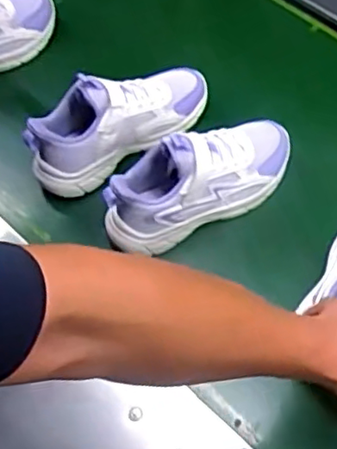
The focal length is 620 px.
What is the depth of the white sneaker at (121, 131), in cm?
79.2
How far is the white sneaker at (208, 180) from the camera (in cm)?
74.2
